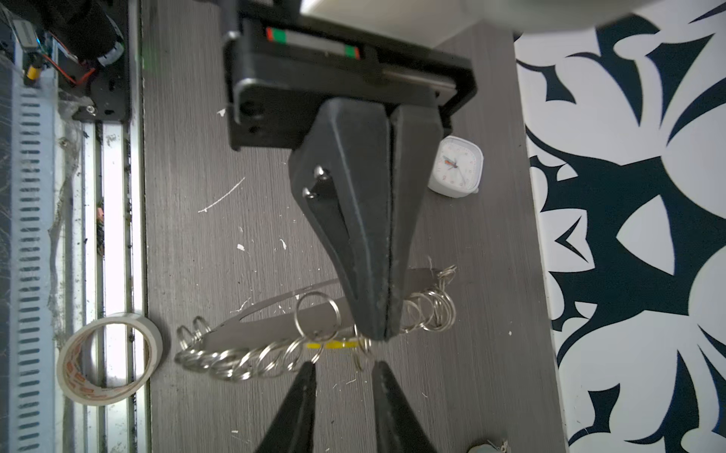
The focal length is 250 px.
As the wrist camera sees it, which direction, right or left, takes the gripper away from contact with the white clock?
Left.
Suppose the white clock gets packed so it sits right over the translucent tape roll. In the photo, does the white clock move left or right?
Left.
Measuring sideways from the translucent tape roll, which edge of the frame, left or right, could a ruler reach in the shortest distance?
Left.
